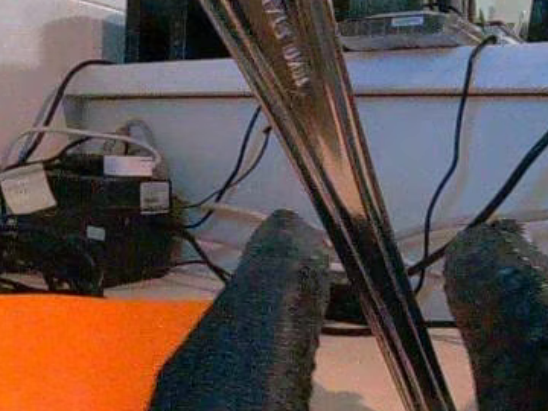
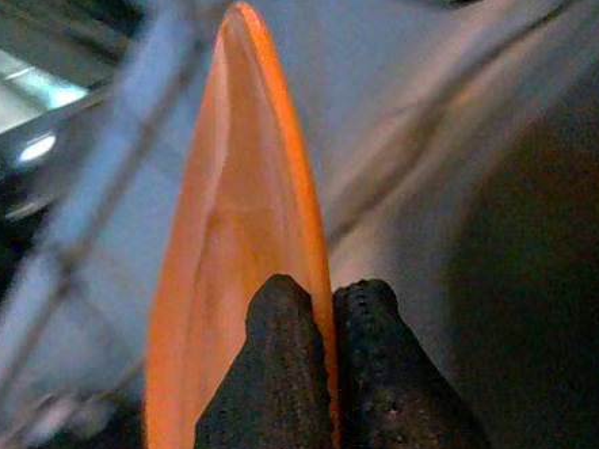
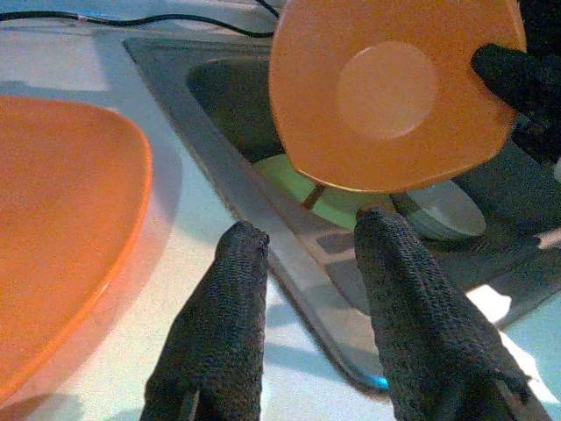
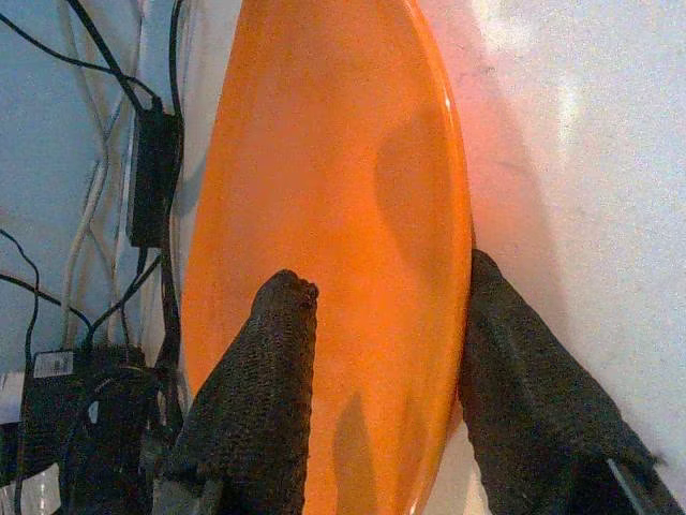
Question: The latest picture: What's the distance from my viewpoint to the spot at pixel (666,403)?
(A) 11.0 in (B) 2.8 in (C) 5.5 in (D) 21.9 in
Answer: (B)

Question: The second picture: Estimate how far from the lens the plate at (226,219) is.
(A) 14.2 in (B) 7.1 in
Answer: (B)

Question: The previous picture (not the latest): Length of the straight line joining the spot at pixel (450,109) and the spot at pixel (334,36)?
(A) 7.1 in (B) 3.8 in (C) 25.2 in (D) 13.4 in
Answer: (B)

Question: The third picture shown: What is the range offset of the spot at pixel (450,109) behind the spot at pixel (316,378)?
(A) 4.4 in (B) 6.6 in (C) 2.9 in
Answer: (A)

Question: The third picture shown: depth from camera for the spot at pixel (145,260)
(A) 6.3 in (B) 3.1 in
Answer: (A)

